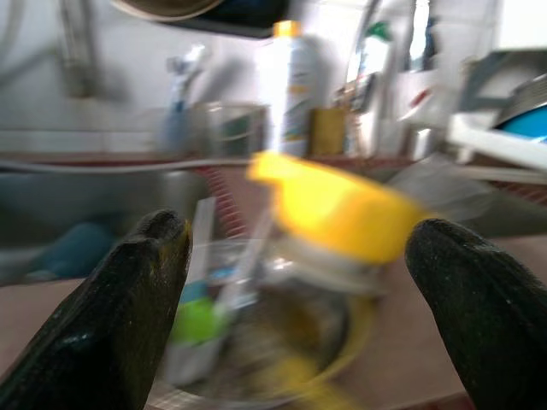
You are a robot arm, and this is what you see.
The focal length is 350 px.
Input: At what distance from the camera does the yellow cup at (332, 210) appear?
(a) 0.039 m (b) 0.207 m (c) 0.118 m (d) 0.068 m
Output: (b) 0.207 m
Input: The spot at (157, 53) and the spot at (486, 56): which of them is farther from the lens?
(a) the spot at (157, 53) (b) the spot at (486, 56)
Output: (b) the spot at (486, 56)
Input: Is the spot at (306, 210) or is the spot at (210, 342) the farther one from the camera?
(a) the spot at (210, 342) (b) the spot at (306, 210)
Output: (b) the spot at (306, 210)
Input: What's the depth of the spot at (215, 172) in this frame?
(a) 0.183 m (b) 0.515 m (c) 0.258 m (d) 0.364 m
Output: (b) 0.515 m
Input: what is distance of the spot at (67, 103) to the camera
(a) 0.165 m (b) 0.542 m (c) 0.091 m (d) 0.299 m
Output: (b) 0.542 m
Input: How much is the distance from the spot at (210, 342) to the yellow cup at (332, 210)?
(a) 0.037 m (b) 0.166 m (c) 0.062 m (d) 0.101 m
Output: (d) 0.101 m
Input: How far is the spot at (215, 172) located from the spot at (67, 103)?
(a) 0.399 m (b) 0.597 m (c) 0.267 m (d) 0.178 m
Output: (c) 0.267 m
